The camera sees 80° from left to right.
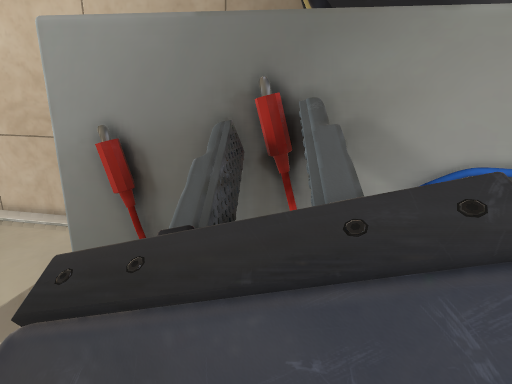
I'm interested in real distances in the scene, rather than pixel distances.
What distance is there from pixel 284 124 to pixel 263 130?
11mm

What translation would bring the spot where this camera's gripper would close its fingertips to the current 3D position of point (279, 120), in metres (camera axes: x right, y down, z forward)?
(0.005, -0.004, 0.000)

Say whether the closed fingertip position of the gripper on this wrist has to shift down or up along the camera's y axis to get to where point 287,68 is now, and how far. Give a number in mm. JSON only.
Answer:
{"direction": "up", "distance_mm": 31}

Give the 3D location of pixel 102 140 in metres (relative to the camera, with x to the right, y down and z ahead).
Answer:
(-0.087, -0.029, 0.174)

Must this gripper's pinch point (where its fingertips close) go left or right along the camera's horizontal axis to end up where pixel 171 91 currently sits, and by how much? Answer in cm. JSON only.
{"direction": "left", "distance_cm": 5.4}

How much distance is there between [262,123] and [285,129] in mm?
12

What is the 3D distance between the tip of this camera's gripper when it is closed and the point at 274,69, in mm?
31

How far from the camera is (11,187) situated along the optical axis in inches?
46.44

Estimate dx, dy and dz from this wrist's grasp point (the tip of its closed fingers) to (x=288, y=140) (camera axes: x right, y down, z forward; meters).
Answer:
(0.010, 0.005, 0.005)

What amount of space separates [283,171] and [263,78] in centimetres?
4.7

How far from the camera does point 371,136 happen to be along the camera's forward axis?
0.519 feet

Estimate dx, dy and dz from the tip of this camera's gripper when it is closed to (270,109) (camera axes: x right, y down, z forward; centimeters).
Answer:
(0.0, -0.9, -0.2)

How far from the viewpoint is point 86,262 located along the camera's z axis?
78mm

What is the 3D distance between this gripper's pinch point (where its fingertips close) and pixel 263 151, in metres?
0.020

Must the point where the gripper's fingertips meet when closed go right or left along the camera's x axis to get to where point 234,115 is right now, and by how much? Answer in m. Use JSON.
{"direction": "left", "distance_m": 0.019}

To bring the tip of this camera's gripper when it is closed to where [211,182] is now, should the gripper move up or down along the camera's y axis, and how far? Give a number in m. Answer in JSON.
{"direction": "down", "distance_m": 0.028}

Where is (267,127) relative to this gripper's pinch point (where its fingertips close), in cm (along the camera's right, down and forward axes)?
(-0.1, -0.1, 0.1)

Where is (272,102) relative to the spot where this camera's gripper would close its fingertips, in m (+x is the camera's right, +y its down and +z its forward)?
(0.001, -0.012, -0.002)

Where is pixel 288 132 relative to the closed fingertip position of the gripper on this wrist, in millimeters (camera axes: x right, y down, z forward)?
(10, 0, 12)

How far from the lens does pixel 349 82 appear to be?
0.502ft
